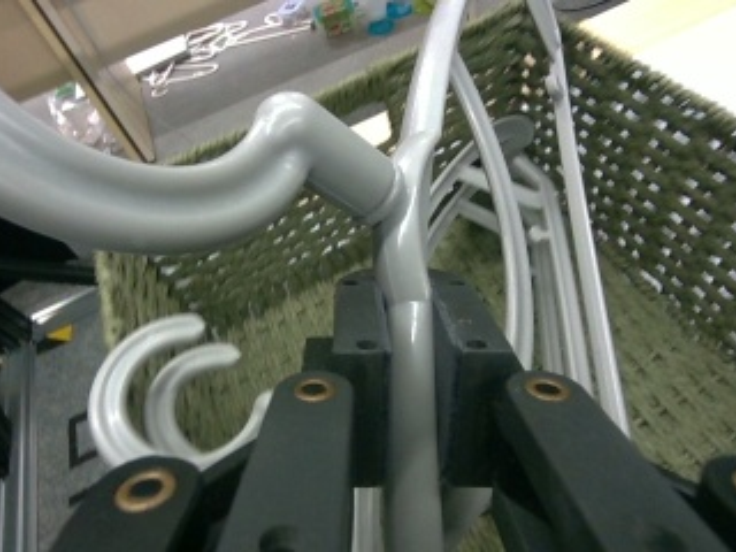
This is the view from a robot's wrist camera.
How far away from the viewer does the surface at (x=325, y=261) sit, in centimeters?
33.7
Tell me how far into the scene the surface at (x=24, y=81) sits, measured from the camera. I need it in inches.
52.1
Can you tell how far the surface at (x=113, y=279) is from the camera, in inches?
8.5
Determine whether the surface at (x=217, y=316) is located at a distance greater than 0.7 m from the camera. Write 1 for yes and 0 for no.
0
